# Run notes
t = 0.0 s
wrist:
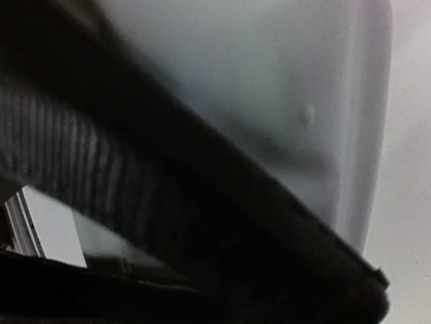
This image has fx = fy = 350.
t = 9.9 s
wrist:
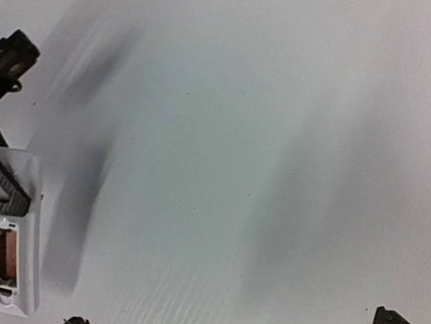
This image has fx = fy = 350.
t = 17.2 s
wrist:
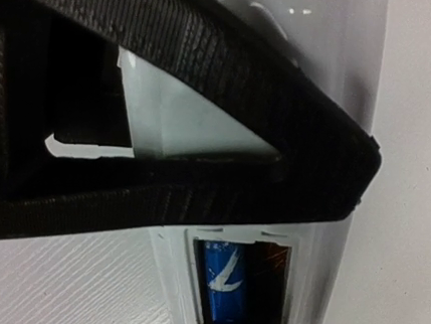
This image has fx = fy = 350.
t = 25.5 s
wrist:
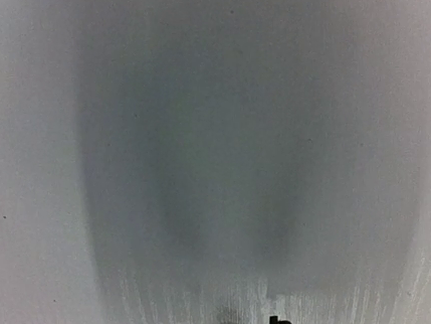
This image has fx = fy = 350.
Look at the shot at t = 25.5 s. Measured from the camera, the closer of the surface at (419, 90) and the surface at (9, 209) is the surface at (419, 90).
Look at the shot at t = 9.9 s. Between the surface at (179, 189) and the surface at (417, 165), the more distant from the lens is the surface at (179, 189).
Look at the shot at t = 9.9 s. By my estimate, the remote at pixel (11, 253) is 22.8 cm from the camera.
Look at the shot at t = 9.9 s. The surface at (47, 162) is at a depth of 33.2 cm.
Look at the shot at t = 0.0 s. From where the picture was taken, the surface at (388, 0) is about 31.4 cm away.
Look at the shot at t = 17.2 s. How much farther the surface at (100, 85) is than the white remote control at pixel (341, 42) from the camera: 3.2 cm.
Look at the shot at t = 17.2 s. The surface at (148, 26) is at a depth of 3.9 cm.
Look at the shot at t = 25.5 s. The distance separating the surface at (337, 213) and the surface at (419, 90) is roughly 4.3 cm.
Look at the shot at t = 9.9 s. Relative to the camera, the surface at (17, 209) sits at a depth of 21.8 cm.
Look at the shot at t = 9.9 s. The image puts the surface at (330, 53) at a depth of 27.6 cm.
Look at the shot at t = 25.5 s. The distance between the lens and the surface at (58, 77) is 10.0 cm.
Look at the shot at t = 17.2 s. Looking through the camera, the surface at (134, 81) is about 5.7 cm away.
